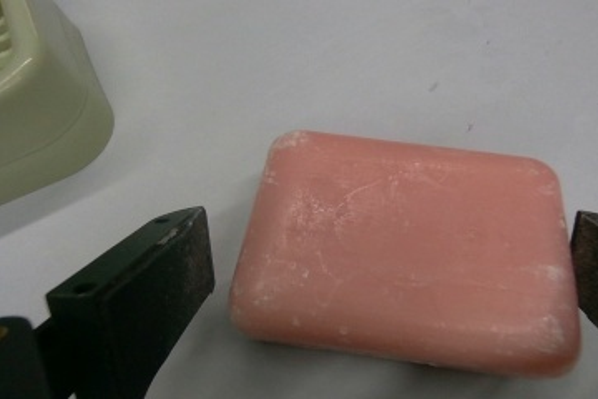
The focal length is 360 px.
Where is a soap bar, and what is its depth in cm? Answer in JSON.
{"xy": [404, 253], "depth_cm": 7.8}
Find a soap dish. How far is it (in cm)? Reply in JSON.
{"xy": [39, 107], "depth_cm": 10.1}
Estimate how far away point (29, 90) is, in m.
0.10
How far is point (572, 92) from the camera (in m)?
0.14
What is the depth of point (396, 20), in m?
0.15
